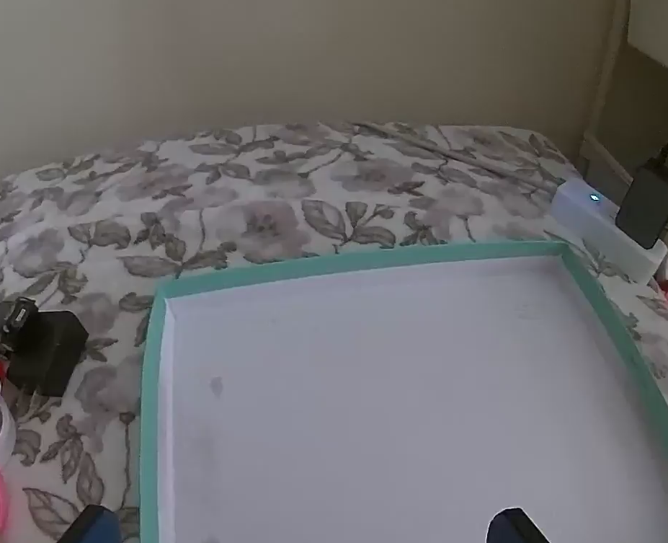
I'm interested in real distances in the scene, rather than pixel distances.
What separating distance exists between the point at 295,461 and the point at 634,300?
303mm

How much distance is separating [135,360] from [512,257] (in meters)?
0.271

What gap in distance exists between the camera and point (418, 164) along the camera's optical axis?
17.11 inches

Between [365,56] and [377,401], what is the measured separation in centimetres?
42.2

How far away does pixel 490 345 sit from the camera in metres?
0.268

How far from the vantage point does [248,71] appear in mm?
491

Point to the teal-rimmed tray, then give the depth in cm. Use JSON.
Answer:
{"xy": [646, 391], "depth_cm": 22.3}

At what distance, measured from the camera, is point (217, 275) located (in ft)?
0.892

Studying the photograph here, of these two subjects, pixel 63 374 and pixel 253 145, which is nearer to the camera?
pixel 63 374

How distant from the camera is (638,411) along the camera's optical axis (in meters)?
0.227

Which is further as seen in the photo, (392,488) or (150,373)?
(150,373)

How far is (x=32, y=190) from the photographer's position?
1.461 ft

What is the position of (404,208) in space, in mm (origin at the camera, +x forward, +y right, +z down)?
(369, 59, -54)

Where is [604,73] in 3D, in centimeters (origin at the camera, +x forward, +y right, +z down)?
(48.4, 36.6, -29.6)

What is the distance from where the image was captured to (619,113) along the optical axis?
49.7 centimetres

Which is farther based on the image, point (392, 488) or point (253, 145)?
point (253, 145)

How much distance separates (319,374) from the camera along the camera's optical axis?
0.250 meters

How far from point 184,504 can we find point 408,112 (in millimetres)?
506
